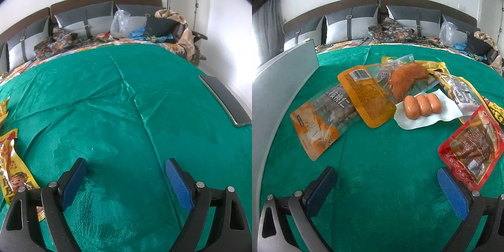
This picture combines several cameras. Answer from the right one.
The spot at pixel <298, 65> or the spot at pixel <459, 122>: which one is nearer the camera?
[A] the spot at pixel <459, 122>
[B] the spot at pixel <298, 65>
[A]
which one closer to camera, the green cloth at <384, 155> or the orange pouch at <367, 95>?
[A] the orange pouch
[B] the green cloth
[B]
Distance from camera: which is greater, the white napkin at <446, 110> or the red pouch at <474, 147>?
[A] the white napkin
[B] the red pouch
[A]
The spot at pixel <419, 217> from the red pouch at <474, 147>, distance?
[A] 8.9 cm
[B] 5.1 cm
[C] 15.3 cm
[D] 26.5 cm
[A]
